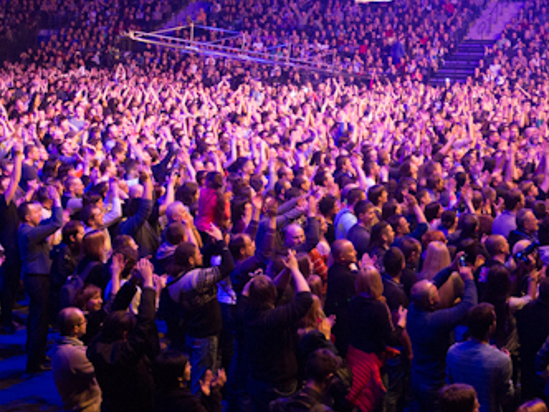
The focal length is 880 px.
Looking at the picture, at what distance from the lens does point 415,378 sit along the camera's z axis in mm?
5703

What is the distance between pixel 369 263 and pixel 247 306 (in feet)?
4.38

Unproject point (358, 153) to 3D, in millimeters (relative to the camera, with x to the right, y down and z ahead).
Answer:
(1154, -730, 12070)

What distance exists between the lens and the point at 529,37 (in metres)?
26.1

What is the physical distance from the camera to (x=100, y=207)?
8032 mm

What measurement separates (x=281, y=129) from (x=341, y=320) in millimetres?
8154

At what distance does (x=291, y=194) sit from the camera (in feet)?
28.9

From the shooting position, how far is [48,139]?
47.0 ft

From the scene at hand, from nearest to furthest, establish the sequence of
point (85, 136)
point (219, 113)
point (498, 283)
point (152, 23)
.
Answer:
point (498, 283) < point (85, 136) < point (219, 113) < point (152, 23)

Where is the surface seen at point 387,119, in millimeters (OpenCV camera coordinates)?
(2049, -1554, 15789)

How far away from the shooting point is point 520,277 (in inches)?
256

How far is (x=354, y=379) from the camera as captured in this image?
5.71m

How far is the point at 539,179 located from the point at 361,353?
5871mm

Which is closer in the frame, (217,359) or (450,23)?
(217,359)

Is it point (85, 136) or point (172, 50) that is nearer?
point (85, 136)

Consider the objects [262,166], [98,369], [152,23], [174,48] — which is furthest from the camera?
[152,23]

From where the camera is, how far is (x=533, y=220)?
24.4ft

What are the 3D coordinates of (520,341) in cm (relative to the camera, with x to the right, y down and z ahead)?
(165, 91, 582)

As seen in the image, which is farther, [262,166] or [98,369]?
[262,166]

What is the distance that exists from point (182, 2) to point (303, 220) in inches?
1157

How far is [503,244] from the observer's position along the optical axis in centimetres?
662

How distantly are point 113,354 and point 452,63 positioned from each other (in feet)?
79.4

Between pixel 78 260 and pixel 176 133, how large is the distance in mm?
7171
